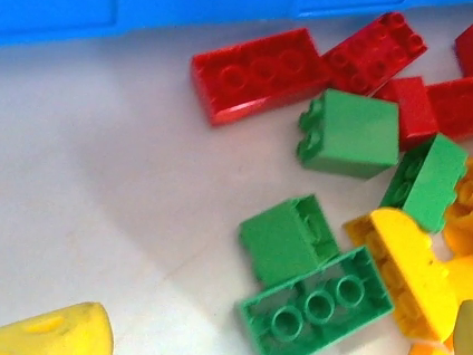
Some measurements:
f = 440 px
Input: Suppose the photo is turned upside down. Does the red bricks @ [258, 73] end up nearer the top than the upturned green brick @ [317, 310]?
Output: no
Input: If you guide a person sharing the camera's view toward the upturned green brick @ [317, 310] by clock directions, with 12 straight ahead, is it closer to 9 o'clock or 3 o'clock?
Output: 3 o'clock
